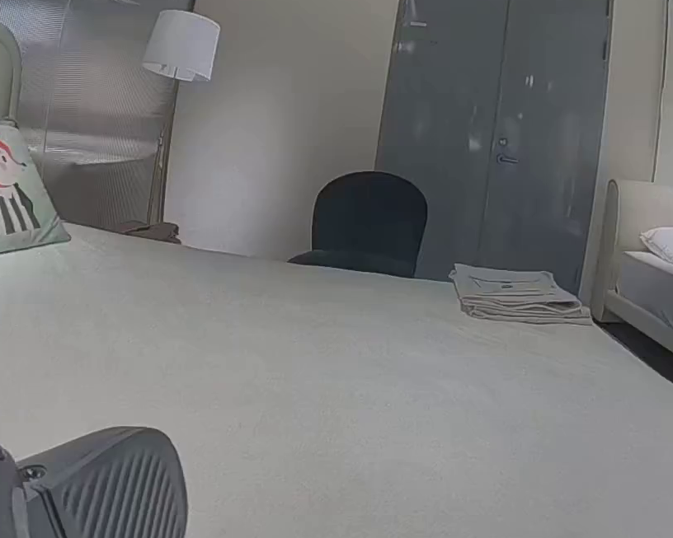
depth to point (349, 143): 9.2 feet.
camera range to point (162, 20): 6.6 feet.
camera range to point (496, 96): 8.6 feet.
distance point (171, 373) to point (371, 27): 8.6 feet.
